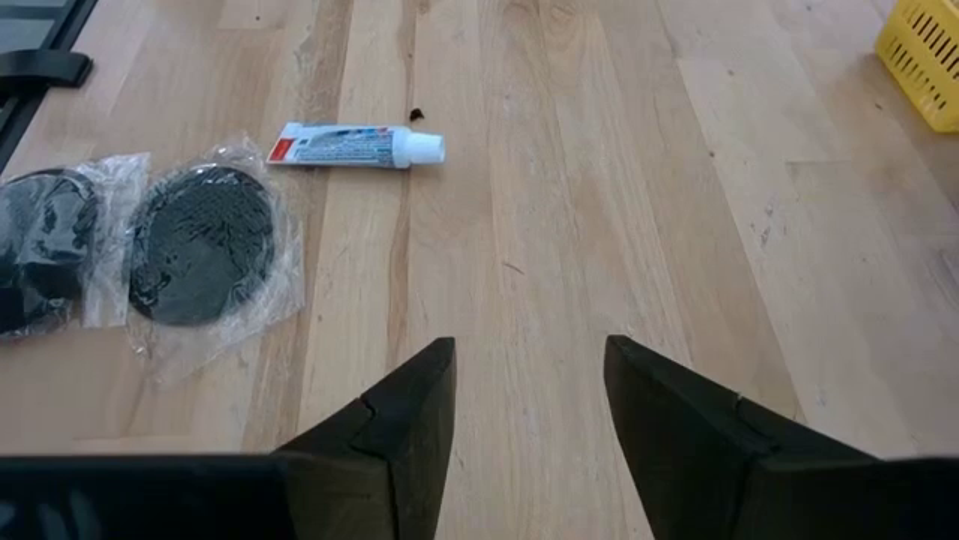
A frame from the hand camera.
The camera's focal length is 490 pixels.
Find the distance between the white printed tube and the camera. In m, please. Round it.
0.27 meters
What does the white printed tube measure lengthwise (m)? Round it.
0.10 meters
